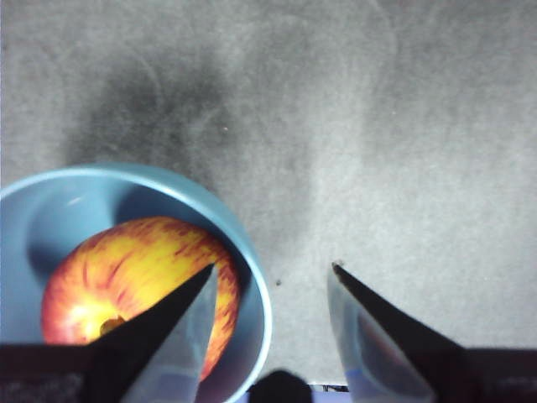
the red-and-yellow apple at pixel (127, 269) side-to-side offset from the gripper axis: Left by 0.053 meters
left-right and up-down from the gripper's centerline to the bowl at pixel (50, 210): Left by 0.100 meters, then up by 0.007 meters
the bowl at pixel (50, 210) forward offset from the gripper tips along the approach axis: 0.042 meters
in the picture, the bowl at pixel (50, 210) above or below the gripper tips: Above
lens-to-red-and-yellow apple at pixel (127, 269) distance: 0.135 meters
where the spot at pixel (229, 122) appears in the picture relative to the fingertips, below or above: Above
